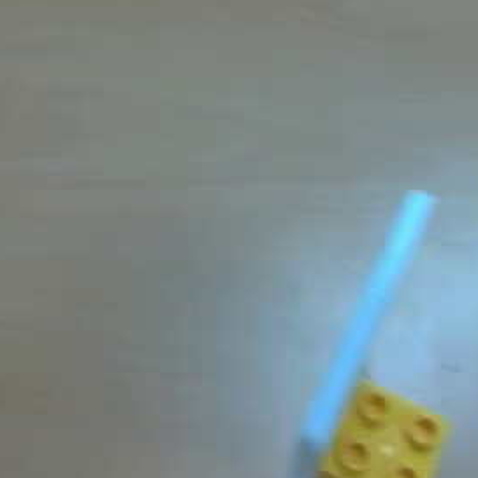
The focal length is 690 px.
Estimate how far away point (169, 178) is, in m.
0.298
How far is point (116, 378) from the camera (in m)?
0.249
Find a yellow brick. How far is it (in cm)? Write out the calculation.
Pixel: (387, 447)
Edges: (337, 430), (434, 475)
Span in the image = √((434 - 337)² + (475 - 430)²) = 107 px
Actual span ≈ 3.3 cm
Depth = focal length · actual span / span in the image = 690 · 3.3 / 107 = 21.3 cm
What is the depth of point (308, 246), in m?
0.279
